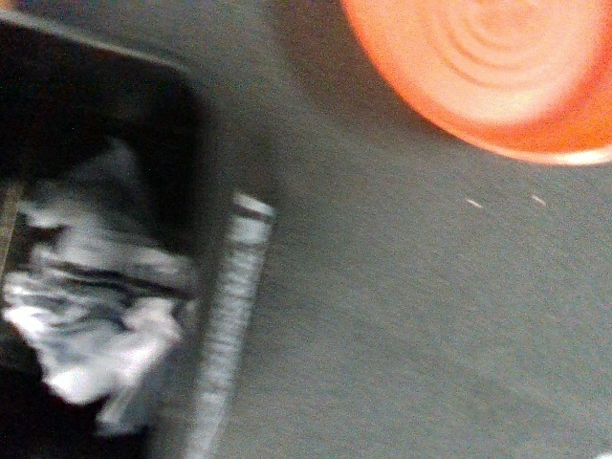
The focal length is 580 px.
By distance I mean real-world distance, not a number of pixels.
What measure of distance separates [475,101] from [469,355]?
0.09 meters

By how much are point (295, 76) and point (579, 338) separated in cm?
13.9

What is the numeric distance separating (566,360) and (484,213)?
60 millimetres

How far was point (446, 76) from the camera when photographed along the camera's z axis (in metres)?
0.21

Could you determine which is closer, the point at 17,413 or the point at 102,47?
the point at 102,47

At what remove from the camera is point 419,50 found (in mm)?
206

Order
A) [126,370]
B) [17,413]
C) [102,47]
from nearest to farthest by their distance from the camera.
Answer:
[102,47] < [126,370] < [17,413]

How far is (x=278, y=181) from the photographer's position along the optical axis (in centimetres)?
21.1

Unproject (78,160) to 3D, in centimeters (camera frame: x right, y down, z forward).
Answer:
(-8.2, -2.5, 21.1)

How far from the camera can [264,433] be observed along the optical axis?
212 millimetres

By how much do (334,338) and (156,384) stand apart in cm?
7.1

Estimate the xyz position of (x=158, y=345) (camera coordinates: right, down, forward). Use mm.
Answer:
(-42, 32, 163)

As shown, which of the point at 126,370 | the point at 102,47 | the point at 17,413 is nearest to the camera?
the point at 102,47

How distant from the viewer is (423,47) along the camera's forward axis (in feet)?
0.68

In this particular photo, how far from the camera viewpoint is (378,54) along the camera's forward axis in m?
0.20

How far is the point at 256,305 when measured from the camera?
0.695 ft

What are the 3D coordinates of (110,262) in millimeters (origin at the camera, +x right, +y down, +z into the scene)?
(-56, 9, 165)

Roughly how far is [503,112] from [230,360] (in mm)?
131

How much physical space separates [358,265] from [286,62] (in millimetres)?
78

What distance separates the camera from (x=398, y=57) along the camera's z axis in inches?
8.08

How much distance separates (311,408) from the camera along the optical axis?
21.2 cm

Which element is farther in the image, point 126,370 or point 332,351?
point 332,351
